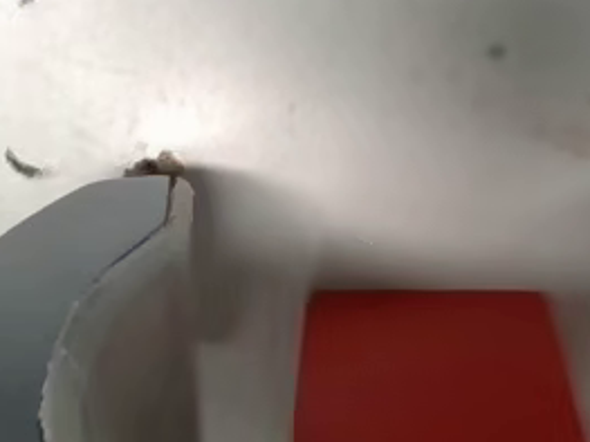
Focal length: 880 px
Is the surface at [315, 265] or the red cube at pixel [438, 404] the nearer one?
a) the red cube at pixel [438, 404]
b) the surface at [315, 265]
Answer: a
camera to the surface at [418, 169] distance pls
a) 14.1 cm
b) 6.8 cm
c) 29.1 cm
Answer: a
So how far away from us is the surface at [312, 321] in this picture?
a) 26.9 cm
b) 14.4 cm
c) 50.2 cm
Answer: b
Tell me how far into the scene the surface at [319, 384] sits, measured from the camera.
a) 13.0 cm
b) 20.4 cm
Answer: a
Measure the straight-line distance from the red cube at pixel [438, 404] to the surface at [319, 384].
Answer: 1.7 cm
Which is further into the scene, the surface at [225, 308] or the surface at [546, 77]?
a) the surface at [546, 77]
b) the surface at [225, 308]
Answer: b
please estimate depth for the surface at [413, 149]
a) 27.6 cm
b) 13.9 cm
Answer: b
